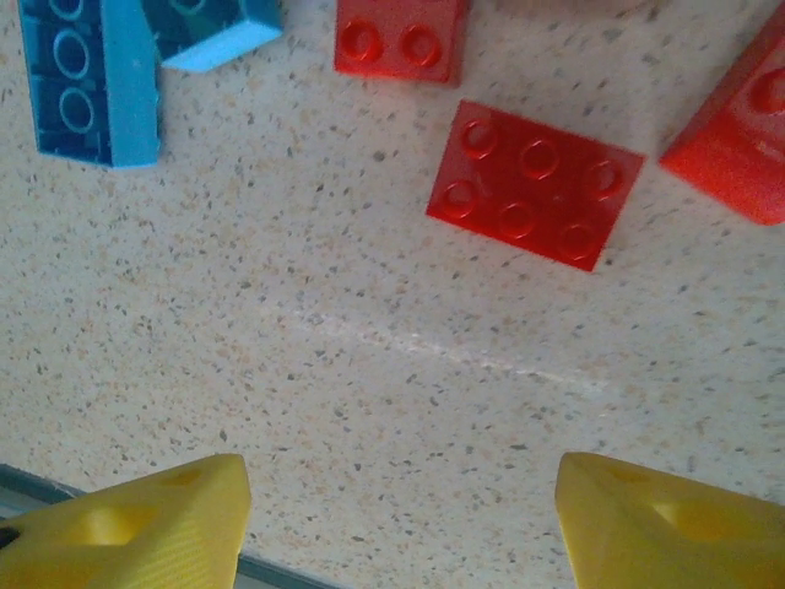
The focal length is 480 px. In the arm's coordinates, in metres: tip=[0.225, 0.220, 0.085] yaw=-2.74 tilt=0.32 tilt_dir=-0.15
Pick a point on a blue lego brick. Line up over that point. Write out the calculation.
Blue lego brick: pixel (88, 48)
Where the gripper would land: (460, 338)
Offset right in the picture ≈ -0.110 m
Offset up in the picture ≈ 0.091 m
Picture right, in the arm's axes = (cos(yaw), sin(yaw)) = (cos(-2.74), sin(-2.74)) = (-0.920, -0.391)
Picture up, in the arm's axes = (-sin(yaw), cos(yaw)) = (0.391, -0.920)
Move = offset right × picture right + offset up × picture up = -0.110 × (-0.920, -0.391) + 0.091 × (0.391, -0.920) = (0.137, -0.041) m
Goal = tip + move = (0.225, 0.220) + (0.137, -0.041) = (0.362, 0.179) m
Length of the move = √(0.137² + (-0.041)²) = 0.143 m
Lined up before moving (within 0.02 m)? 0.143 ≥ 0.02, so no
